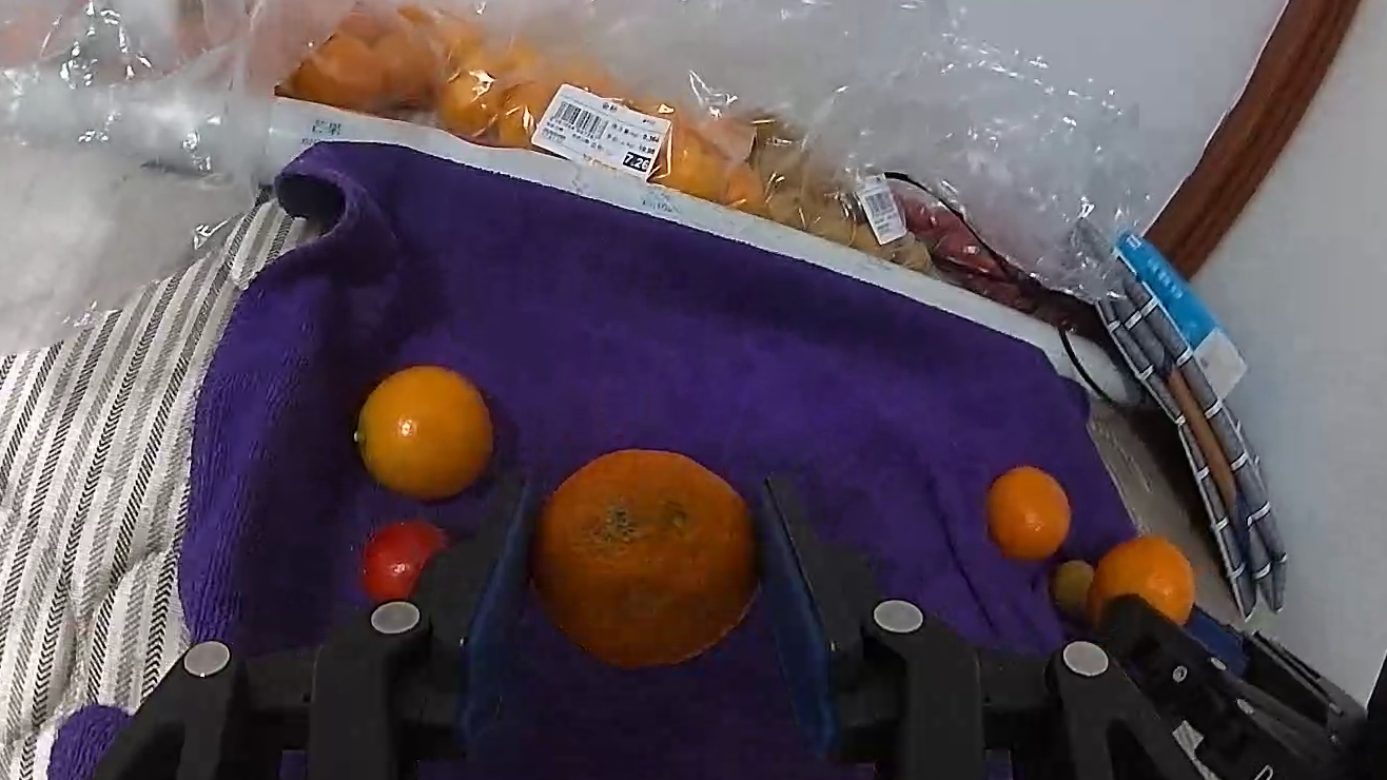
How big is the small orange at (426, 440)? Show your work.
Physical size ≈ 3.3 cm
Opposite edges: (403, 369), (446, 498)
Size in pixels = √((446 − 403)² + (498 − 369)²) = 136 px
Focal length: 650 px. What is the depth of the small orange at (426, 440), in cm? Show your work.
Depth = focal length × physical size / size in pixels = 650 × 3.3 / 136 = 15.8 cm
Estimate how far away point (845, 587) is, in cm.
8.3
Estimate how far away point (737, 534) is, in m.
0.107
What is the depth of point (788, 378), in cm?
24.9
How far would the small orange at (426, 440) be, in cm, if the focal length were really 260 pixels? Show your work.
Depth = focal length × physical size / size in pixels = 260 × 3.3 / 136 = 6.3 cm
